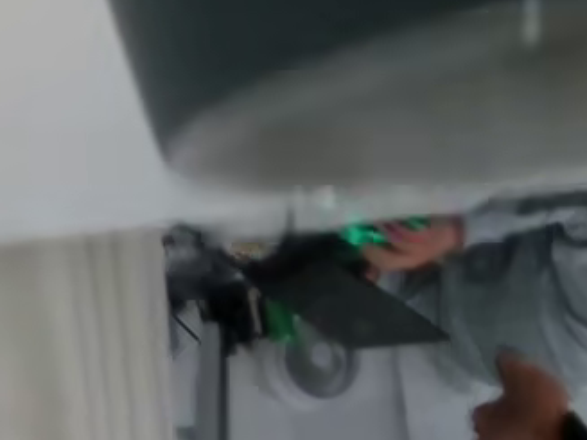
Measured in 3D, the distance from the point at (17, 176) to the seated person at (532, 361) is 1.51 meters.
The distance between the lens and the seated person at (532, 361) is 1.90 meters.
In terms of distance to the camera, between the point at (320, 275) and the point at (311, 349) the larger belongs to the point at (311, 349).
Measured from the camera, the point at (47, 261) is 0.80 meters away.
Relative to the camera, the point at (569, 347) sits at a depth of 1.86 meters.
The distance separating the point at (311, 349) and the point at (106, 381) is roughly 2.18 meters.
